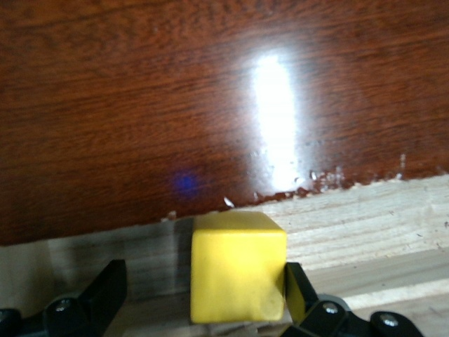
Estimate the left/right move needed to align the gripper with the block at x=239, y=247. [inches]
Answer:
right by 0.7
